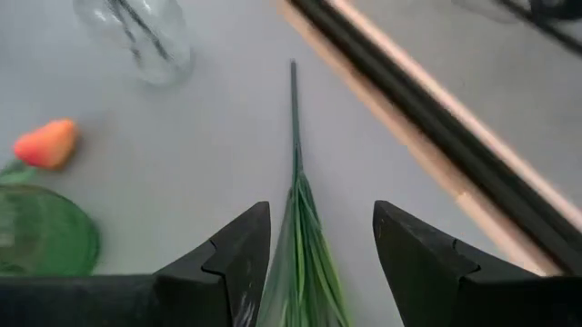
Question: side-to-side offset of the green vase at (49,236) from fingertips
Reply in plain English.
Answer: To line the gripper up with the green vase at (49,236), it needs to move 0.152 m left.

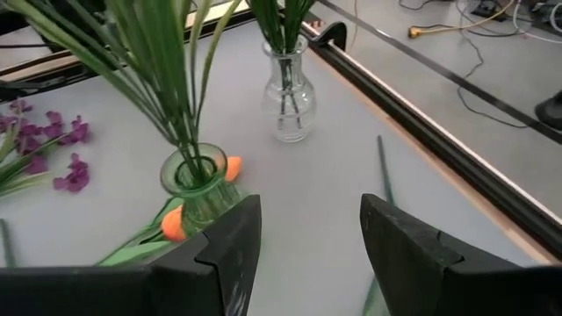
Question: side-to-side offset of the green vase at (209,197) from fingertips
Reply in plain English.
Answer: To line the gripper up with the green vase at (209,197), it needs to move 0.070 m left.

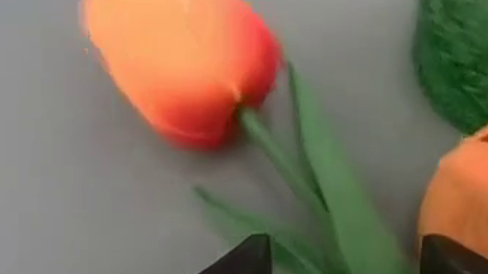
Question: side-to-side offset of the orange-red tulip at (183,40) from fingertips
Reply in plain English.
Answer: To line the gripper up with the orange-red tulip at (183,40), it needs to move 0.037 m left.

